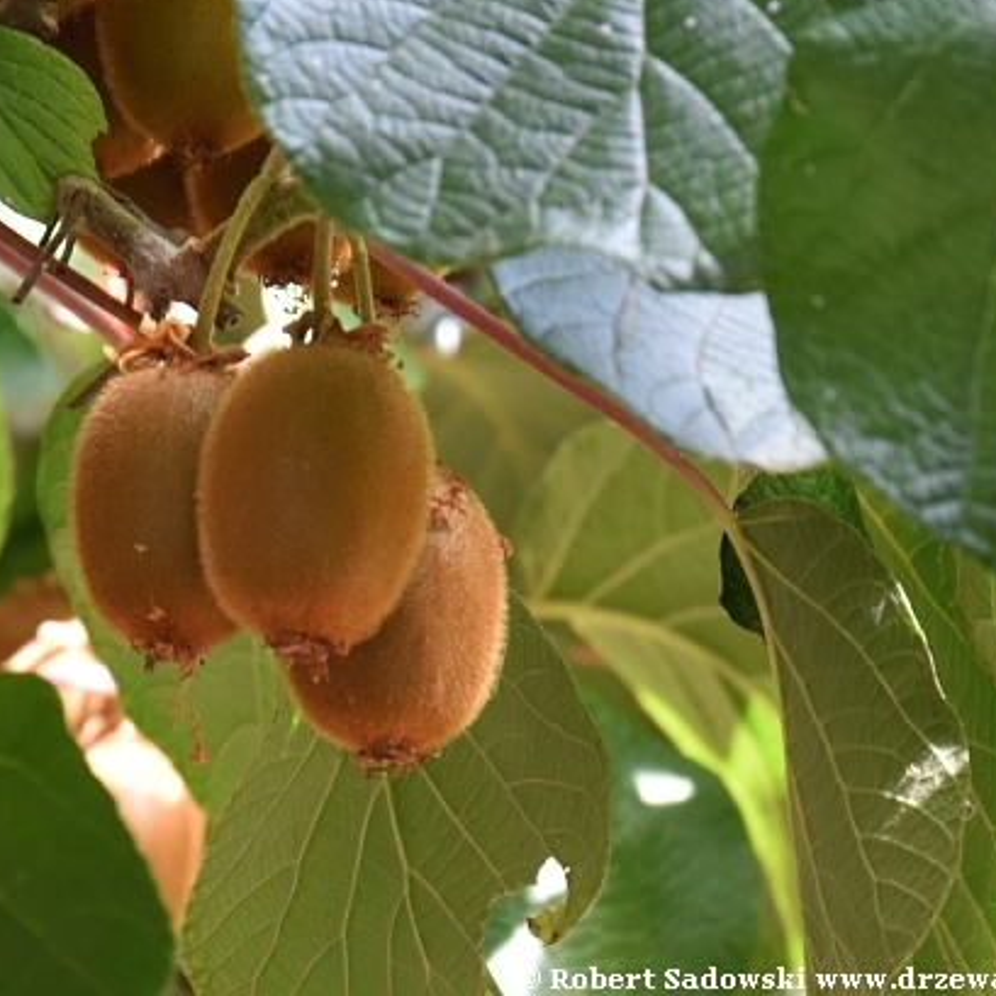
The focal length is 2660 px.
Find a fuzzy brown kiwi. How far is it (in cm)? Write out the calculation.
Location: (315, 493)
Edge pixels: (293, 653), (337, 332)
Size in pixels = √((337 − 293)² + (653 − 332)²) = 324 px
Physical size ≈ 6.3 cm
Depth = focal length × physical size / size in pixels = 2660 × 6.3 / 324 = 51.7 cm
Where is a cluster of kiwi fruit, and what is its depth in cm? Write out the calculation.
Location: (295, 536)
Edge pixels: (105, 390), (490, 687)
Size in pixels = √((490 − 105)² + (687 − 390)²) = 486 px
Physical size ≈ 9.8 cm
Depth = focal length × physical size / size in pixels = 2660 × 9.8 / 486 = 53.6 cm
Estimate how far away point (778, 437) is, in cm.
47.9
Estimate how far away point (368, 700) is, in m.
0.538
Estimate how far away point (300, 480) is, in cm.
51.8
